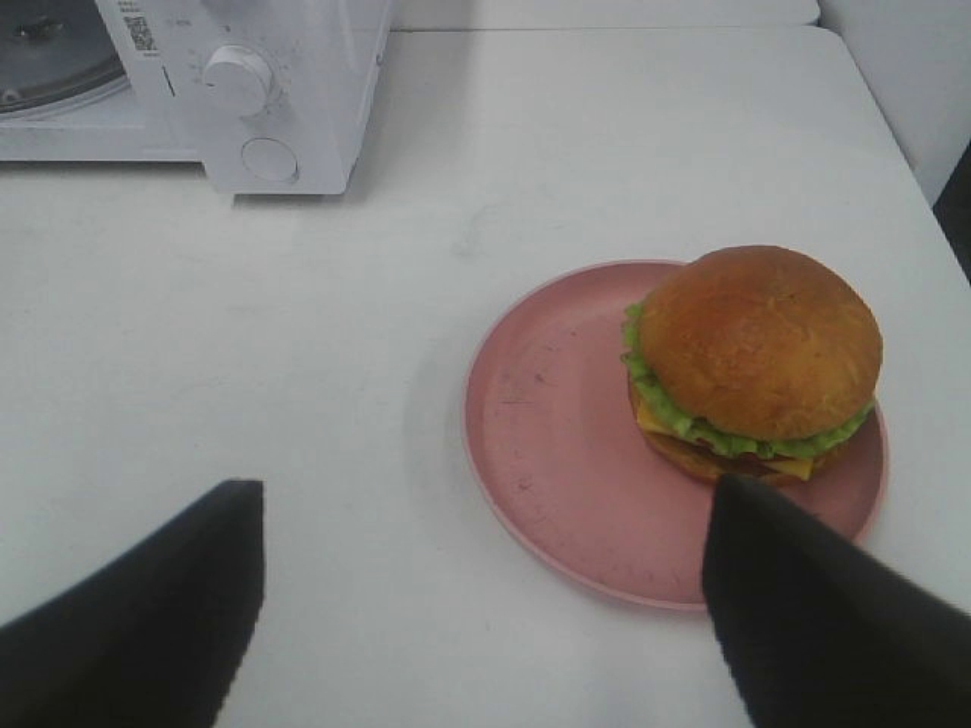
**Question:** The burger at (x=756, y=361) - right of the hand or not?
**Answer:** yes

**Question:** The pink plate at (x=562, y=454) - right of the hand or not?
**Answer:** yes

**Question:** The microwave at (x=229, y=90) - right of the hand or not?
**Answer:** no

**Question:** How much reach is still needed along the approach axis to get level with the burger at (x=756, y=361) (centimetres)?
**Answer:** About 19.4 centimetres.

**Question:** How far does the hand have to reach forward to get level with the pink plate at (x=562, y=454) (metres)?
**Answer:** Close to 0.246 metres.

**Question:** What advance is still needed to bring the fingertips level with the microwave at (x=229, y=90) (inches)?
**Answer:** Approx. 14.4 inches.

